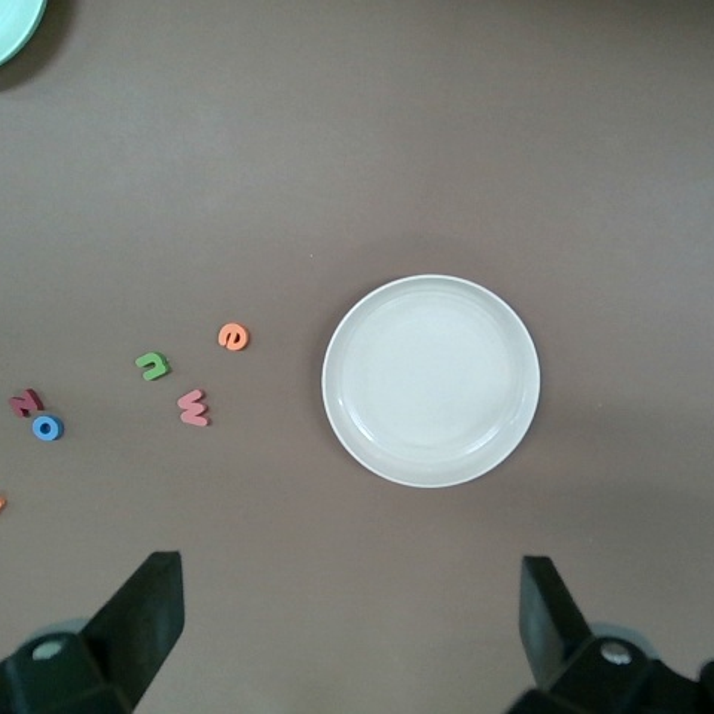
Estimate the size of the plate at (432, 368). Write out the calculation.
Actual size ≈ 19.7 cm
Opposite edges: (323, 381), (539, 381)
Size in pixels = 539 - 323 = 216 px
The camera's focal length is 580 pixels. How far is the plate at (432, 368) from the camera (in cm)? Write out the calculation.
Distance from the camera = focal length × actual size / size in pixels = 580 × 19.7 / 216 = 52.9 cm
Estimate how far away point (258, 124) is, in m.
0.513
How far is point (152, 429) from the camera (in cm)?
56.3
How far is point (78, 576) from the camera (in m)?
0.592
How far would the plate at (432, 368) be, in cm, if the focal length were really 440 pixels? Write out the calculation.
Distance from the camera = focal length × actual size / size in pixels = 440 × 19.7 / 216 = 40.1 cm
